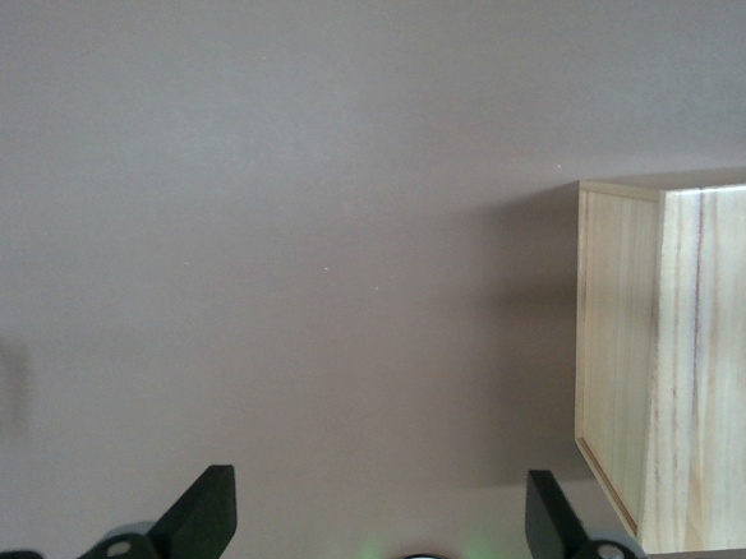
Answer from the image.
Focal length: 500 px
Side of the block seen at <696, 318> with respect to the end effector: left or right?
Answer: Right!
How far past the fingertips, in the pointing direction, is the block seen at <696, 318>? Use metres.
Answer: I'd say 0.24 metres.
